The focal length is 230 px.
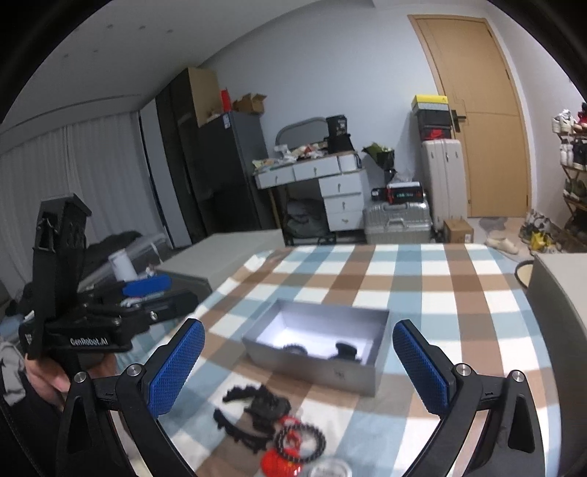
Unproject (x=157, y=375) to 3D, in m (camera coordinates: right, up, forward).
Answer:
(-0.052, -0.044, 0.062)

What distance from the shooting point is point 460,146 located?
1.138 metres

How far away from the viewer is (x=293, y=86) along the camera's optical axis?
1.863 m

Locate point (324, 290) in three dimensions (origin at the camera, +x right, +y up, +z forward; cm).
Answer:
(5.1, -7.5, 47.0)

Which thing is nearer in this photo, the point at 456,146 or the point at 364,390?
the point at 364,390

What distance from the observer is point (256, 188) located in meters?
2.112

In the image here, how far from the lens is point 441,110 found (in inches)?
45.75

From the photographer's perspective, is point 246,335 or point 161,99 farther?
point 161,99

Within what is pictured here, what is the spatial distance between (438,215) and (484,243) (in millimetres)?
416

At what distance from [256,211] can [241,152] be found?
1.956ft

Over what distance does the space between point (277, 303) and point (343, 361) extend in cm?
17.0

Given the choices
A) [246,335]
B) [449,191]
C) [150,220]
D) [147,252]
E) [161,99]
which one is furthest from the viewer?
[150,220]

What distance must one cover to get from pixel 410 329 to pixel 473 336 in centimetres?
26.2

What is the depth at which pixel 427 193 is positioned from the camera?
151.2cm

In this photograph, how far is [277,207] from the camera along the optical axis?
7.435ft

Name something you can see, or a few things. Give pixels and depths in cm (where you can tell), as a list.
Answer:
- bead bracelet (301, 444)
- black coil hair tie (294, 348)
- grey open box (312, 363): 23.7 cm

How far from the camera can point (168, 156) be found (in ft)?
7.893

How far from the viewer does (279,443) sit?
0.176 meters
